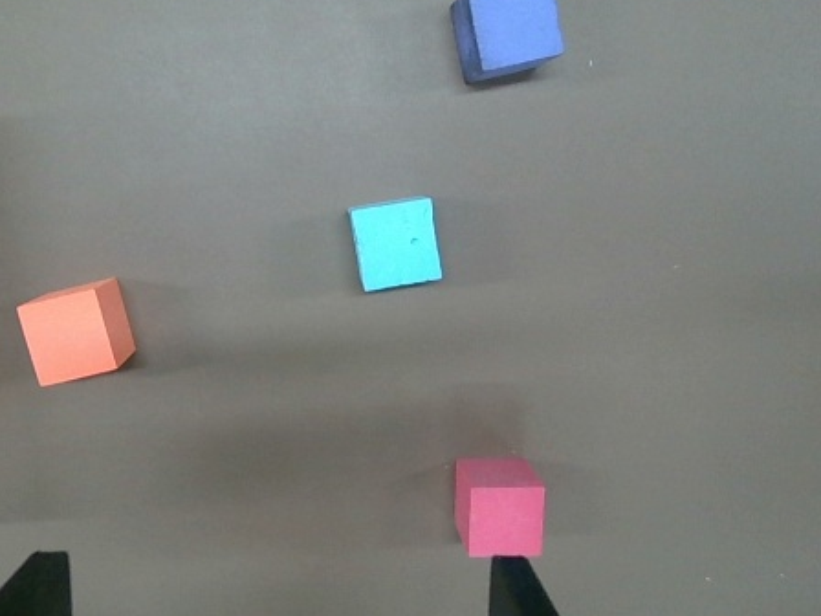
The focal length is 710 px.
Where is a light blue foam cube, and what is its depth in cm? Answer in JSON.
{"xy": [398, 253], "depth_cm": 51.3}
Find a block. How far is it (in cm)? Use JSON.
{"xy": [76, 330], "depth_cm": 52.0}
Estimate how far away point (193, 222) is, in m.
0.568
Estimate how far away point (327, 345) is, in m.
0.587
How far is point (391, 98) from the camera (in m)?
0.554
